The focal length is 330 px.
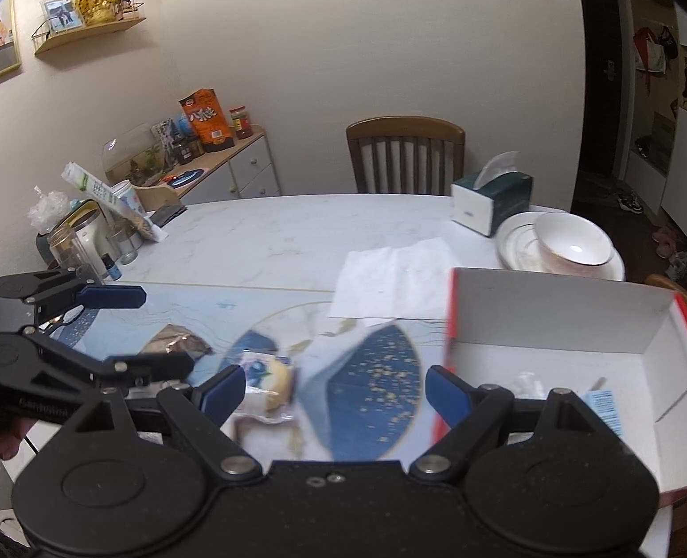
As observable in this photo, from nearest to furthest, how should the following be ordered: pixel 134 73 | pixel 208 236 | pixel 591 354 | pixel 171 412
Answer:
pixel 171 412, pixel 591 354, pixel 208 236, pixel 134 73

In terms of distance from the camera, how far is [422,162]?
3.952 feet

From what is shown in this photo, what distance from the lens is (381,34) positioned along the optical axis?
36.86 inches

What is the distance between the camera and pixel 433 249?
50.3 cm

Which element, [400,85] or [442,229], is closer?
[442,229]

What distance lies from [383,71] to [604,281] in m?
1.09

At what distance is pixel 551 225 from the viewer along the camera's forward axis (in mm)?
382

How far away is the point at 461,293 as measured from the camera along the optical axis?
0.32 m

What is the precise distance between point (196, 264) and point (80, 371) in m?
0.51

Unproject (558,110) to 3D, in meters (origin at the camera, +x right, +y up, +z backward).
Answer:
(0.801, 0.640, -0.922)

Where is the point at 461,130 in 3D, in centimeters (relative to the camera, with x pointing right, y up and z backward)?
(39.8, 50.6, -99.1)

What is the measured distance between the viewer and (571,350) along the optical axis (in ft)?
1.05

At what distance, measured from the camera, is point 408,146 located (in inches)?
46.68

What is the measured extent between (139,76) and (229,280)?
1.08 meters

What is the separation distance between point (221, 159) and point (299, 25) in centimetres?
60.1

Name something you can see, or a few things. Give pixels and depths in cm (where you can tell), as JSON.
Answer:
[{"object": "blurred clear-wrapped packet", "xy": [264, 380]}, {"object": "pale marble-veined worktop", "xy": [278, 238], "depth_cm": 60.6}]

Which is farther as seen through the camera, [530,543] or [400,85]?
[400,85]

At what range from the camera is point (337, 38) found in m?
0.98
